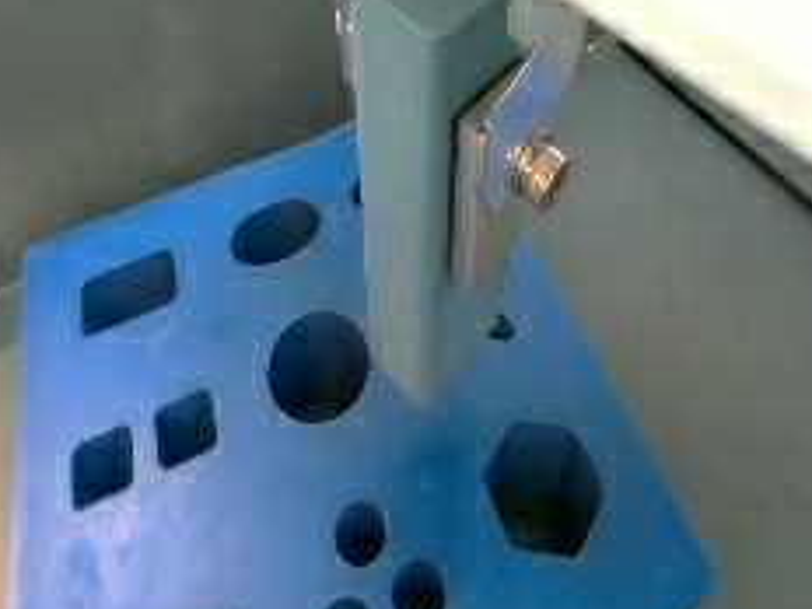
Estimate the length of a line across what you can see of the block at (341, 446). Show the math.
True size ≈ 24.4 cm
Endpoints: (19, 446), (642, 446)
Apparent size = 642 − 19 = 623 px
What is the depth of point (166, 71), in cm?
32.1
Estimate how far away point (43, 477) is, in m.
0.21
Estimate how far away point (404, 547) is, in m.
0.19
